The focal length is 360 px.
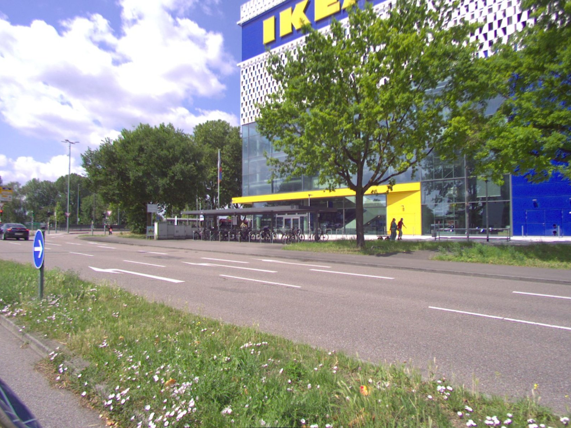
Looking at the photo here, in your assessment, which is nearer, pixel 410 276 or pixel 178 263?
pixel 410 276

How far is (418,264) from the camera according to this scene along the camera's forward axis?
14991mm

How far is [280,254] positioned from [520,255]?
11102mm

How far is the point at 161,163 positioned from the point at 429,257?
25431 millimetres

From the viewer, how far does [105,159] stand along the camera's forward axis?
3200cm

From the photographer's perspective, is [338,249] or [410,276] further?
[338,249]

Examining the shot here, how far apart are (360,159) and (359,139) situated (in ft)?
3.75

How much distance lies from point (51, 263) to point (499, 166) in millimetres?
18346

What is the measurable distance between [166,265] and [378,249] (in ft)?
40.8

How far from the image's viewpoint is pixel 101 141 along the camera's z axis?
31.6 meters

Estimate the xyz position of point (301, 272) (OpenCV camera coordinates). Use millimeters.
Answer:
(528, 1908, 11973)

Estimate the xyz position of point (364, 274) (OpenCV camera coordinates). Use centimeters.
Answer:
(258, 193, 1174)

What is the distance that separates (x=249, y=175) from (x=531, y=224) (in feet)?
107

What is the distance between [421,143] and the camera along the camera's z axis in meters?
18.6

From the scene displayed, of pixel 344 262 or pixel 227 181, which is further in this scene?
pixel 227 181

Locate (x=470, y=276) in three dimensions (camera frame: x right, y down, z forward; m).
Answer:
(6.32, 2.08, 12.25)

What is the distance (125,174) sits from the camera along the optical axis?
32.6 metres

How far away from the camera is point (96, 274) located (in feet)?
33.2

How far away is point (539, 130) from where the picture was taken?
45.6 feet

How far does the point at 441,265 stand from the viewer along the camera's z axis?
47.8 ft

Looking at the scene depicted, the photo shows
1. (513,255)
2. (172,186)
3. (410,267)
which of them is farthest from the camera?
(172,186)

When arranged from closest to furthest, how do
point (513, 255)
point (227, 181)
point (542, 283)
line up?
point (542, 283), point (513, 255), point (227, 181)

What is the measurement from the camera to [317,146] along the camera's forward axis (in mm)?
18915
